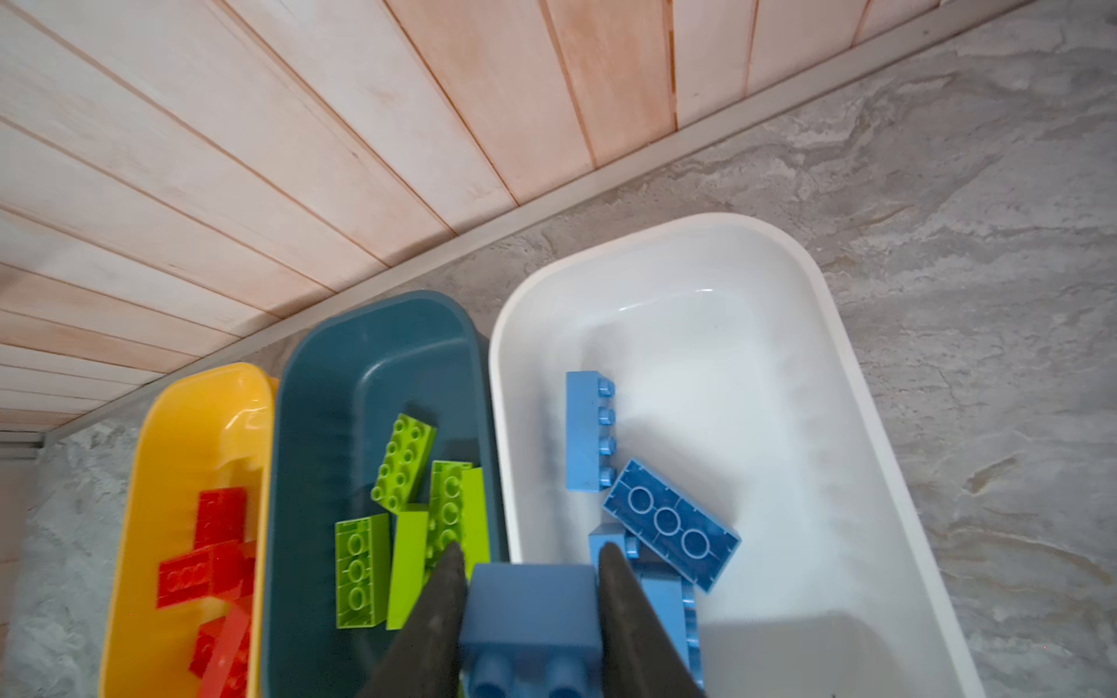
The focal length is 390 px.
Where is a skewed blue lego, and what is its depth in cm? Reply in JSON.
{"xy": [696, 544], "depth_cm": 20.3}
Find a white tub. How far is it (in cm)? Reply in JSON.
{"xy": [696, 309], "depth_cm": 24.7}
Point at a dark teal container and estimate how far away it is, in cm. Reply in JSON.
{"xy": [397, 357], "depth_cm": 32.5}
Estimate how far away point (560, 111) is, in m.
0.270
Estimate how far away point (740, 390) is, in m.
0.232
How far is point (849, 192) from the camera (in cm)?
23.5
